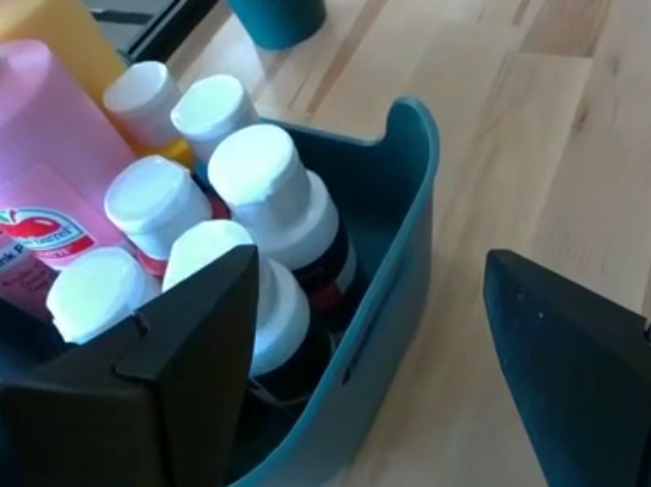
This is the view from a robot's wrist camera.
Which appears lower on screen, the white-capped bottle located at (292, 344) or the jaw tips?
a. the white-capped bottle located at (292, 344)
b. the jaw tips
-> a
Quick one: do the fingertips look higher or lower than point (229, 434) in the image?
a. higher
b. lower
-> a
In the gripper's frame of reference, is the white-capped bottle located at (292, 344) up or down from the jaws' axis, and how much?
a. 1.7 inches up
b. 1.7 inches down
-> b
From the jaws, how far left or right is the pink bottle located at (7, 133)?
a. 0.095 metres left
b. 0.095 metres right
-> a
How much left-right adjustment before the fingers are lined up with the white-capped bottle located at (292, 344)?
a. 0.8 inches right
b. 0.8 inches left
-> b
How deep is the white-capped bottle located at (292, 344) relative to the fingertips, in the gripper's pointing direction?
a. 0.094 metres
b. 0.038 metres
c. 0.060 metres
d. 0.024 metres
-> b
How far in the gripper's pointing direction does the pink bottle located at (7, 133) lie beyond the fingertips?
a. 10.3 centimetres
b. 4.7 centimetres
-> b
